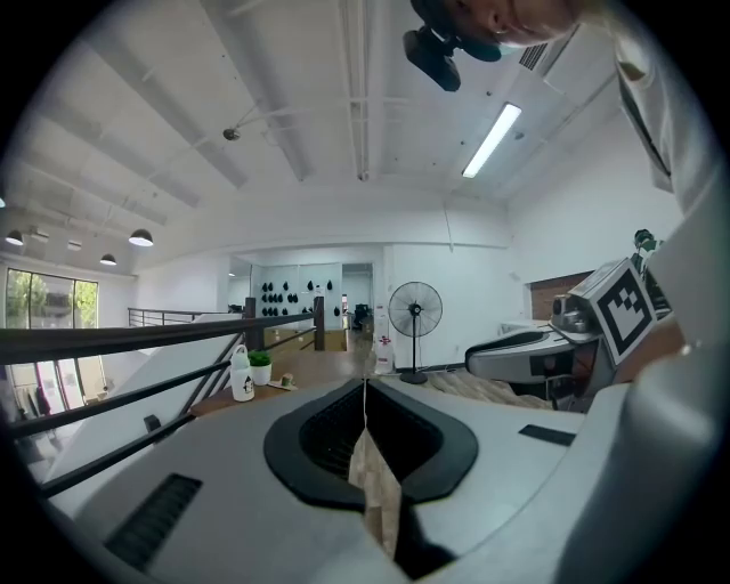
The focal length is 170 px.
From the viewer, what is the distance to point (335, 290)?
4.75m

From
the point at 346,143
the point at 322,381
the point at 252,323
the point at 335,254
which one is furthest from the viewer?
the point at 335,254

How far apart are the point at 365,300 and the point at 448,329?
193.32 inches

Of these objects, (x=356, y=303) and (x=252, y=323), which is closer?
(x=252, y=323)

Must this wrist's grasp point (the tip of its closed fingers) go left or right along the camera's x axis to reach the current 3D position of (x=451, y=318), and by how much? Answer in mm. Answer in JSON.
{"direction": "right", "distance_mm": 1447}

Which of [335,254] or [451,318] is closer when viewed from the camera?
[451,318]

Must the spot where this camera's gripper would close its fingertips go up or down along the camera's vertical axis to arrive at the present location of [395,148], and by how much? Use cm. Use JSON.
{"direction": "up", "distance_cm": 232.2}

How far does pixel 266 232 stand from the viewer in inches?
113.95

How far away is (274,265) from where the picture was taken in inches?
190.92

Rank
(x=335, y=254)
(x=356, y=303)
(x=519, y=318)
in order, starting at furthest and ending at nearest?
(x=356, y=303)
(x=335, y=254)
(x=519, y=318)

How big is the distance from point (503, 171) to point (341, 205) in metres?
3.04

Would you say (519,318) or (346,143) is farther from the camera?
(519,318)

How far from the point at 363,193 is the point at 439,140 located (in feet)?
5.10

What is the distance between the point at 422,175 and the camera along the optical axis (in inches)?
107.38

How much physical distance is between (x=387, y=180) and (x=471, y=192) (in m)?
1.71

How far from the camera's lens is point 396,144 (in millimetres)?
2146

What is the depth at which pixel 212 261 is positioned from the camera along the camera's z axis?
10.344ft

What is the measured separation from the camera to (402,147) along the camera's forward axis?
2.20m

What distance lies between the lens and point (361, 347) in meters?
4.64

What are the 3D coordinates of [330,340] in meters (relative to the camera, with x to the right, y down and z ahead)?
(-0.868, 1.217, 4.167)

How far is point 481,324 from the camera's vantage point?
268.3 centimetres

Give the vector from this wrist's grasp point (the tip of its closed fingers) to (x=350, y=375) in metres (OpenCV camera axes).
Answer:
(-0.085, 0.406, 0.773)

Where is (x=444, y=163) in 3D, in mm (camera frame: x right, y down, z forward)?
(1365, -2214, 2401)

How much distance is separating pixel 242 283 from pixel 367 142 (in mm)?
4839

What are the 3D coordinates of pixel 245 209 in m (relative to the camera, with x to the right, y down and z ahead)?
(-2.493, -1.736, 2.977)

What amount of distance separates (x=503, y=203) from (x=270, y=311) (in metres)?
6.53

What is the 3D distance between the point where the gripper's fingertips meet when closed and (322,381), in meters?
0.82
